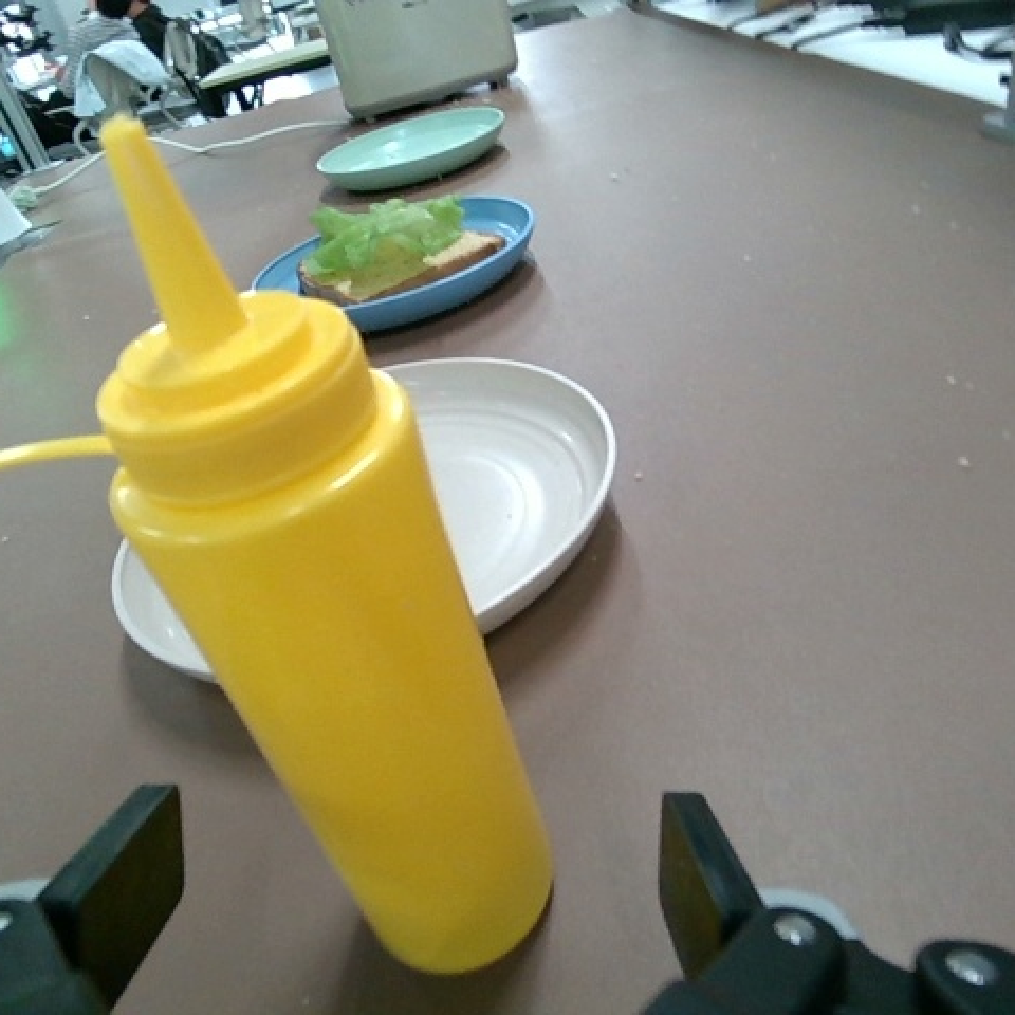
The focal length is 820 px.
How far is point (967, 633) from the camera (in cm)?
22.7
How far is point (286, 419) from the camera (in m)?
0.103
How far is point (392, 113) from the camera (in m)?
1.133
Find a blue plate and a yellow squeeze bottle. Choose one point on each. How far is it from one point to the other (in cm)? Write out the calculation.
Blue plate: at (504, 216), depth: about 58.5 cm
Yellow squeeze bottle: at (273, 497), depth: about 10.6 cm
Offset across the image: about 21.3 cm
Depth offset = 58.5 - 10.6 = 47.9 cm
Distance = sqrt(offset across the image^2 + depth offset^2) = sqrt(21.3^2 + 47.9^2) = 52.4 cm
